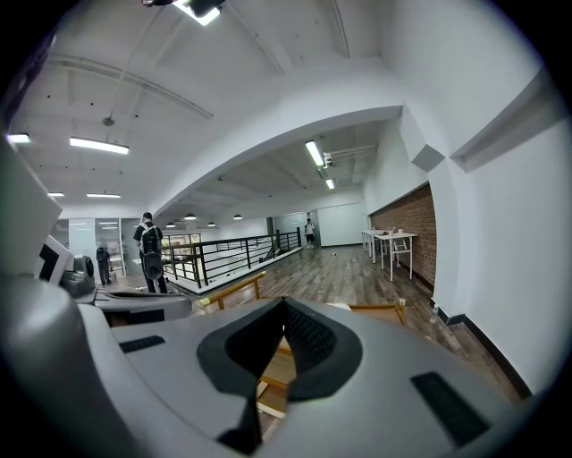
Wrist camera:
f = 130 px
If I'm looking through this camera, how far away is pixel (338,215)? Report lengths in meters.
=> Its depth is about 5.198 m.
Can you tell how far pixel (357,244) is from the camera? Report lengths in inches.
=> 199.2 in, roughly.
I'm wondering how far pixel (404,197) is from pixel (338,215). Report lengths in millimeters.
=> 3206 mm
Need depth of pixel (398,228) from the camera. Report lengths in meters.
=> Its depth is about 2.492 m.
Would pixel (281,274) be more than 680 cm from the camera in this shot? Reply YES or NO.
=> NO
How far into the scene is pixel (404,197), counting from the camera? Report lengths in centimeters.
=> Looks like 199.3 cm.
